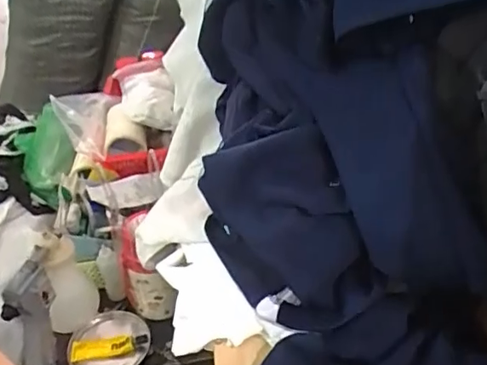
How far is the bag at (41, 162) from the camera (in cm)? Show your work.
Endpoints: (49, 102), (56, 209)
Physical size ≈ 30.5 cm
Size in the image = √((56 − 49)² + (209 − 102)²) = 107 px
Focal length ≈ 540 px
Depth = focal length × physical size ÷ size in the image = 540 × 30.5 ÷ 107 = 153.9 cm
